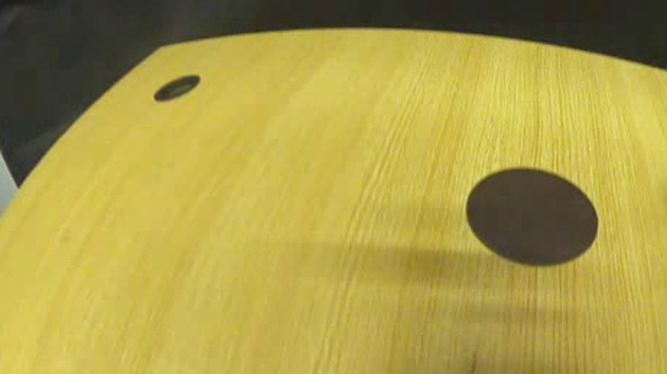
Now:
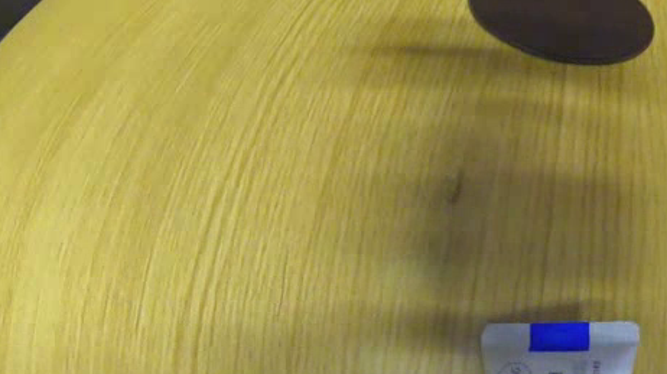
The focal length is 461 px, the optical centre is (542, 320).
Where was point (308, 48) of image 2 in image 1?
[367, 255]
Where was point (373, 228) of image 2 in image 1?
out of view
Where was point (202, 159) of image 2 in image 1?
[305, 327]
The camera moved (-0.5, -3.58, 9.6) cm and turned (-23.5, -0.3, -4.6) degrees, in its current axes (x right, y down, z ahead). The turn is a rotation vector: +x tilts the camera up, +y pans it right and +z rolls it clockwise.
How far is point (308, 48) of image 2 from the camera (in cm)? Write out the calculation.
In image 1: (367, 255)
Lens distortion: too large to triangulate
Depth ≈ 14.7 cm
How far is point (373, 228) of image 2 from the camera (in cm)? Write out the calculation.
In image 1: out of view, so can't triangulate
Depth ≈ 14.6 cm
